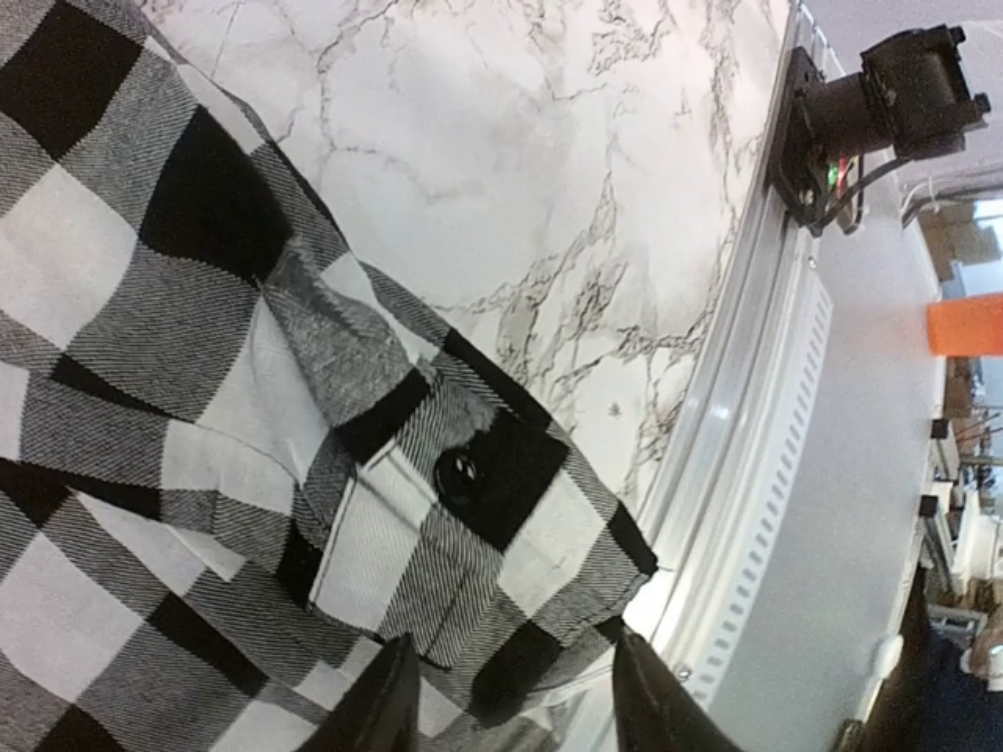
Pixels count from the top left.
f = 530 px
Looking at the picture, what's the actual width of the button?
0.5 inches
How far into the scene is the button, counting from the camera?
5.5 inches
